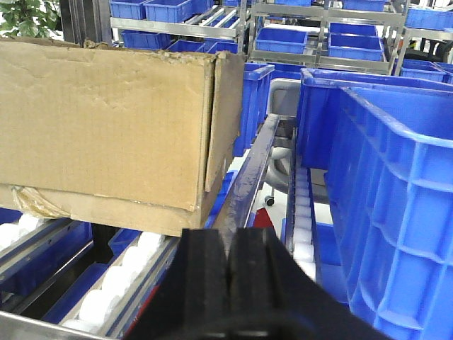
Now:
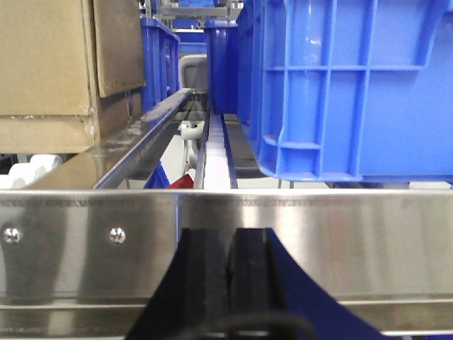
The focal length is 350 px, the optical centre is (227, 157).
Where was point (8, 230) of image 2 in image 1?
out of view
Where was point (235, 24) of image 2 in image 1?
[337, 85]
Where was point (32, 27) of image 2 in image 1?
[158, 133]
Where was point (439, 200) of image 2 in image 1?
out of view
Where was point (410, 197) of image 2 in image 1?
out of view
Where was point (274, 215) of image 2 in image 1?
out of view
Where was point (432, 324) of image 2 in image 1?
out of view
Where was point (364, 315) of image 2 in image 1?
out of view
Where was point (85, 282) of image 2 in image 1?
out of view
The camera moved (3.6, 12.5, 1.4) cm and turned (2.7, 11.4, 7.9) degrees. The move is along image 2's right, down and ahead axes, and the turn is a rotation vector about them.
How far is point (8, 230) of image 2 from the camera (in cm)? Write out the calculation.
Match in image 1: out of view, so can't triangulate
Estimated depth ≈ 19.7 cm
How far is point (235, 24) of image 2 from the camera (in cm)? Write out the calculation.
Match in image 1: (337, 85)
Lens distortion: small
Without the rotation = (337, 85) rotated by (-2.7, -11.4, -7.9) degrees = (254, 95)
Shift in y = 95 - 24 = 71 px
Pixels from centre = 95 - 157 = -62 px
Depth = (focal length × move down - pixels from centre × move ahead) / shift = (350 × 12.5 - (-62) × 1.4) / 71 = (4375 - (-86.8)) / 71 = 4461.8 / 71 = 62.8 cm
